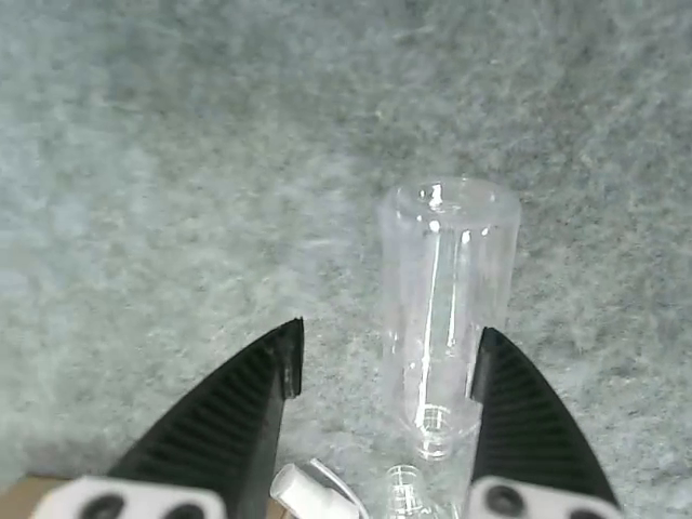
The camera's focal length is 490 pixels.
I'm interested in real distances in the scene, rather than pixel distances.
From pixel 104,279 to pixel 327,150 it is 11.4 cm.
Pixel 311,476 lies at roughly 23.4 cm from the camera.
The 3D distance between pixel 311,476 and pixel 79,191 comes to 16.3 cm.
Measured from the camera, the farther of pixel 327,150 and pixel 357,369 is pixel 357,369.
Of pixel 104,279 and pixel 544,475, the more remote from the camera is pixel 104,279.
